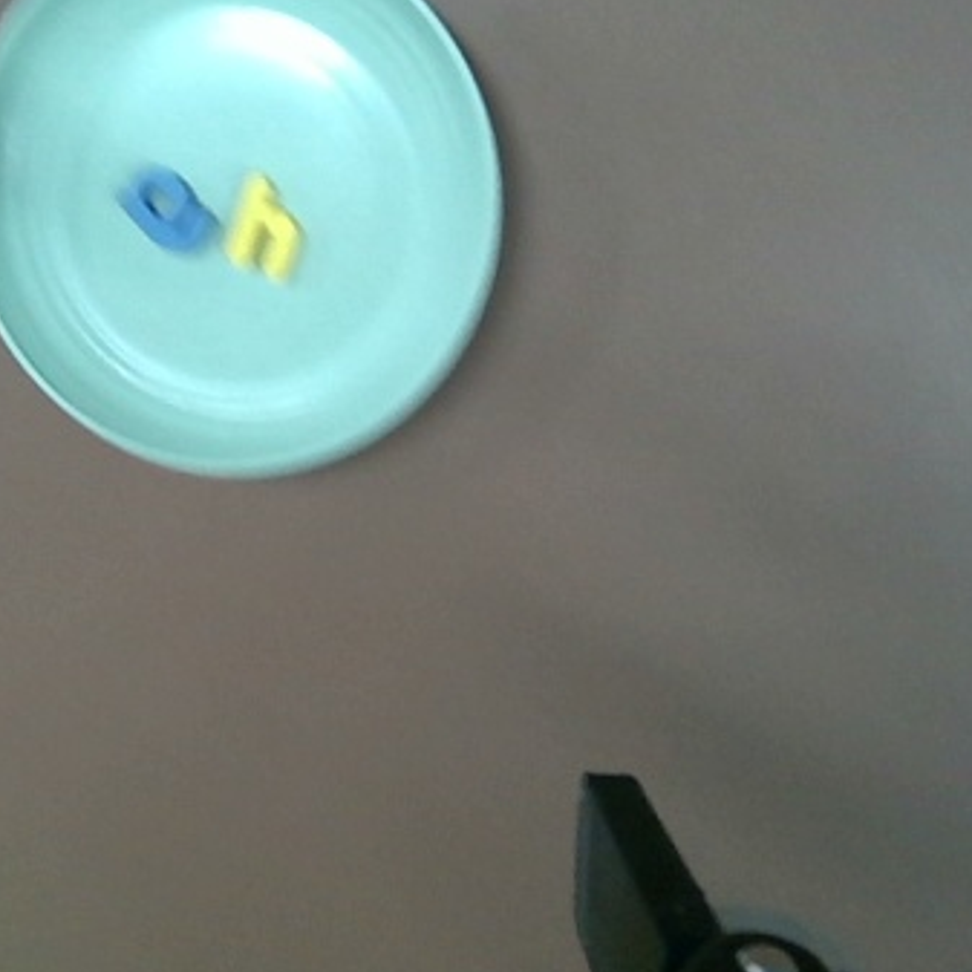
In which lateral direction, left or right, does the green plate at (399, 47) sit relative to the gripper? right
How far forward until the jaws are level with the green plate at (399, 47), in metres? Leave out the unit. 0.244
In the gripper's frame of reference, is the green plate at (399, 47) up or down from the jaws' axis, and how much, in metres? 0.167 up
